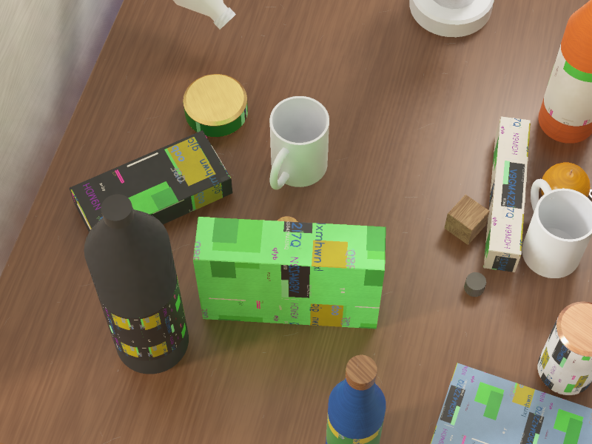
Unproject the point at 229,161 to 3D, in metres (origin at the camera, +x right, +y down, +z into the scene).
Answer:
(-0.087, -0.079, 1.485)

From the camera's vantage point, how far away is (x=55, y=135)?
1624 millimetres

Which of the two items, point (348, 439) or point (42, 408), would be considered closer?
point (348, 439)

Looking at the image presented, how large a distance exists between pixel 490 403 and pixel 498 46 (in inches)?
21.20

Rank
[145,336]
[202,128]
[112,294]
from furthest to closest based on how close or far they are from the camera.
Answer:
[202,128], [145,336], [112,294]

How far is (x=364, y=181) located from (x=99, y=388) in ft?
1.411

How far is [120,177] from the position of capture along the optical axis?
142.9 cm

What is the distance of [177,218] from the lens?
1.442 m

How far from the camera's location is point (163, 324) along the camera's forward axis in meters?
1.237

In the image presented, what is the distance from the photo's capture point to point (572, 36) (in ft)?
4.422

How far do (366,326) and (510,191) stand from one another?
0.823 feet

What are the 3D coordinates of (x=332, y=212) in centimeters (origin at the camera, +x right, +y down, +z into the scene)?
(4.7, -1.2, 144.6)

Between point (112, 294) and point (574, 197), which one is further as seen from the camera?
point (574, 197)

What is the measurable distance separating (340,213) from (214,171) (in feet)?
0.559

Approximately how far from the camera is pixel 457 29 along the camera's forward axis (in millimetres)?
1570

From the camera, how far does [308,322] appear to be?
1359 millimetres

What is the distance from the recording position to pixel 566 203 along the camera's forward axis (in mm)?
1375
